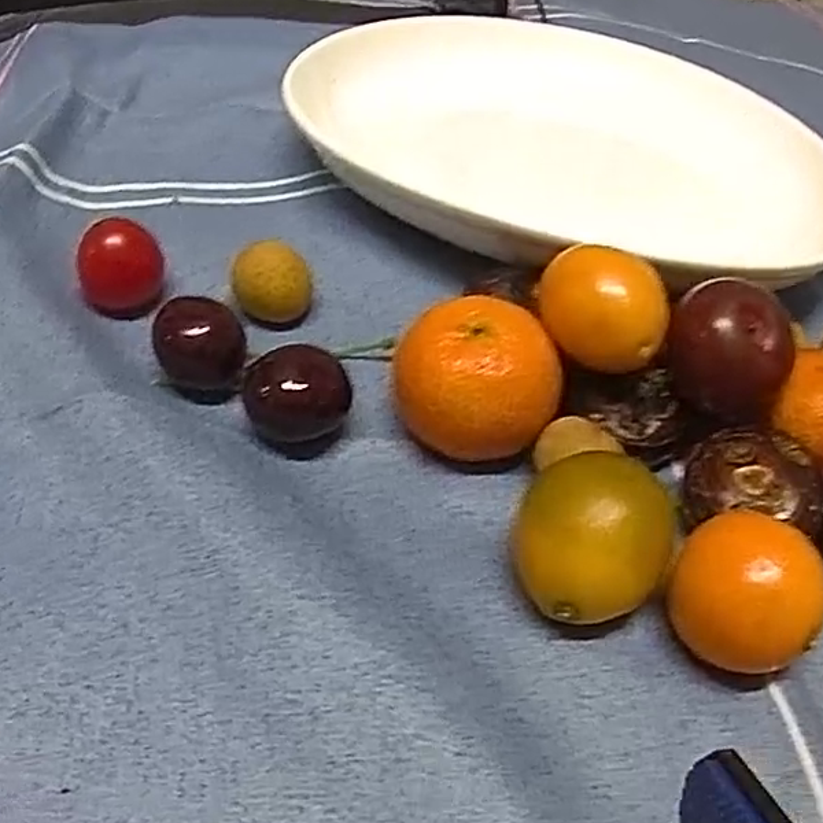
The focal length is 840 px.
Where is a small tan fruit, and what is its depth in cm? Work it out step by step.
Location: (270, 281)
Edges: (229, 283), (314, 283)
Span in the image = 314 − 229 = 85 px
Real span ≈ 2.6 cm
Distance = focal length × real span ÷ span in the image = 840 × 2.6 ÷ 85 = 25.7 cm
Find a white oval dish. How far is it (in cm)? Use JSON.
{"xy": [616, 106], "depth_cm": 36.9}
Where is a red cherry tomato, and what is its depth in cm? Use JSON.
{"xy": [118, 266], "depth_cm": 24.5}
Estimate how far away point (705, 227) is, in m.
0.295
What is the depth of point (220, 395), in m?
0.230
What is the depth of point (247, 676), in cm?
17.4
